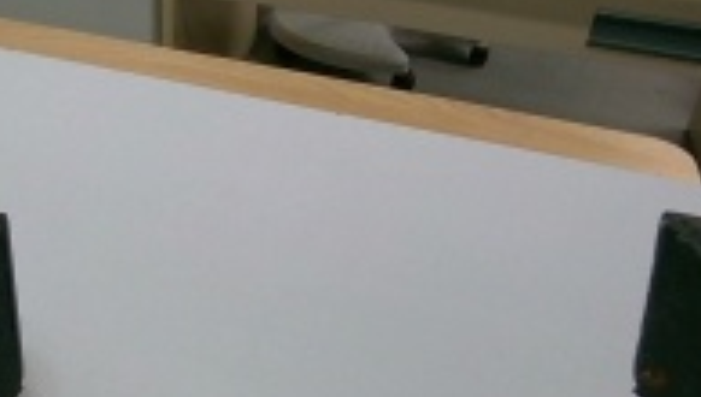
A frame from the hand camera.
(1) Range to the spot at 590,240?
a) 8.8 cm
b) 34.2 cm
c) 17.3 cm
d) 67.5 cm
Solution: b) 34.2 cm
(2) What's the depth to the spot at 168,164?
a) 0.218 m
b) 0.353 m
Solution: b) 0.353 m
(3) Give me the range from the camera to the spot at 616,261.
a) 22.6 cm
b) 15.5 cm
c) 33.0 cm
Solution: c) 33.0 cm
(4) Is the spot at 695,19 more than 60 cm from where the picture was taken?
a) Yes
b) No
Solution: a) Yes
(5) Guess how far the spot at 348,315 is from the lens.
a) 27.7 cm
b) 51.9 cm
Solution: a) 27.7 cm
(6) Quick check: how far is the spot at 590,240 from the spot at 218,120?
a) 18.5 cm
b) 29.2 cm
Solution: a) 18.5 cm
